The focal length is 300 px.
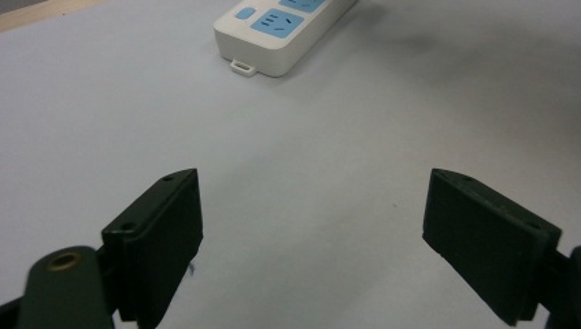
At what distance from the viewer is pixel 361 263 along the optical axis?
16.2cm

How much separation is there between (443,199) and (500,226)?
0.02 m

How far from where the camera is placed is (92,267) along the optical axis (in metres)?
0.06

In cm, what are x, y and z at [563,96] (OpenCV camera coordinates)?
(21.2, -5.3, 22.9)

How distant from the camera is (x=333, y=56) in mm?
263

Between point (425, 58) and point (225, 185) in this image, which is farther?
point (425, 58)

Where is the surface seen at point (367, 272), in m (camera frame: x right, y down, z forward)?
(0.041, 0.058, 0.159)

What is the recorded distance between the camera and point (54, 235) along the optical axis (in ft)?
0.58

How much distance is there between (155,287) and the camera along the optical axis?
0.07 m

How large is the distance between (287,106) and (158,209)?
0.17m

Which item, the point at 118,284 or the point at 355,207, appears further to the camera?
the point at 355,207

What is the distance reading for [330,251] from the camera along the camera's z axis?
166mm

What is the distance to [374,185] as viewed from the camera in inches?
7.43

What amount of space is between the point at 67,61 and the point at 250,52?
175 mm

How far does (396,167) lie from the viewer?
196mm

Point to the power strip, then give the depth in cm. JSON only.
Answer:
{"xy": [281, 34], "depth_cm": 23.3}

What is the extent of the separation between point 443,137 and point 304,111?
101 millimetres

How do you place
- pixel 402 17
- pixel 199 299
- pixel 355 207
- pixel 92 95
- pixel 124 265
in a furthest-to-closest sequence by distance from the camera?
pixel 402 17, pixel 92 95, pixel 355 207, pixel 199 299, pixel 124 265
